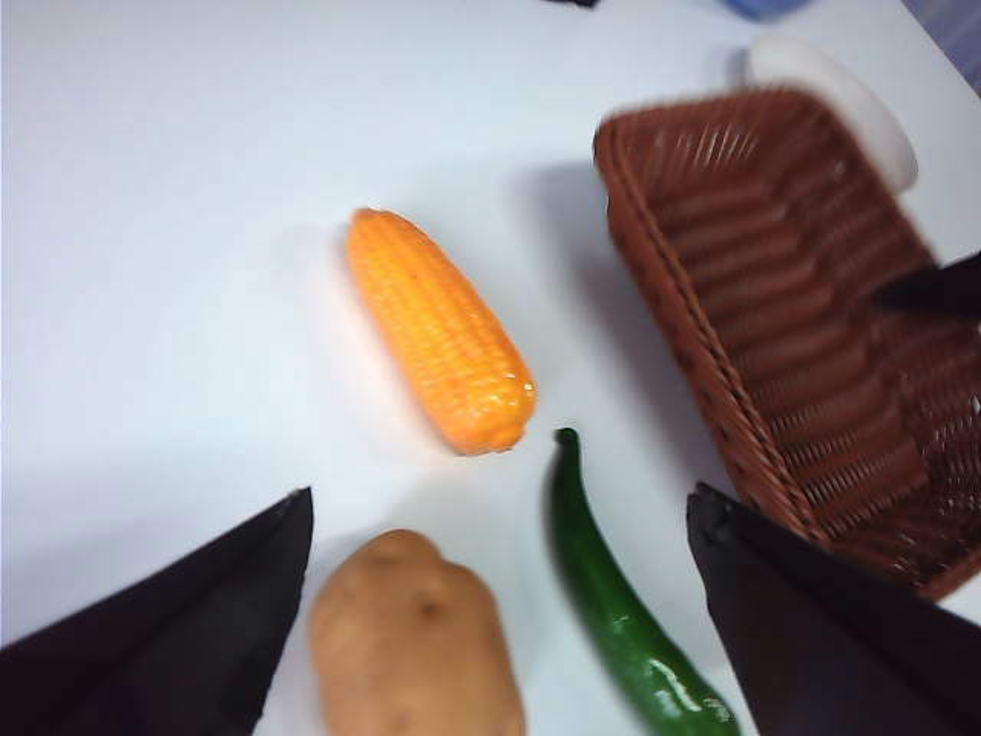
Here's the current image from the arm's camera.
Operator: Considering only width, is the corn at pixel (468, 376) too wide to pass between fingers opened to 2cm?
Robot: Yes.
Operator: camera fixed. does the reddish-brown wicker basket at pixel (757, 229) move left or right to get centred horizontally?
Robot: Left.
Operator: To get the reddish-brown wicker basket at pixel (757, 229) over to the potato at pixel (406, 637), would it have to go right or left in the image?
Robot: Left.
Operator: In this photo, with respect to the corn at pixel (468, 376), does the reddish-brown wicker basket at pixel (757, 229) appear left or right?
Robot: Right.
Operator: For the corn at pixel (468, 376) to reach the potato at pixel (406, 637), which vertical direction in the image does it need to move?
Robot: Down.
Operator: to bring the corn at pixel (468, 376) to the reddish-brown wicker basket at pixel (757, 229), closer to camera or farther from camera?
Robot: Farther.
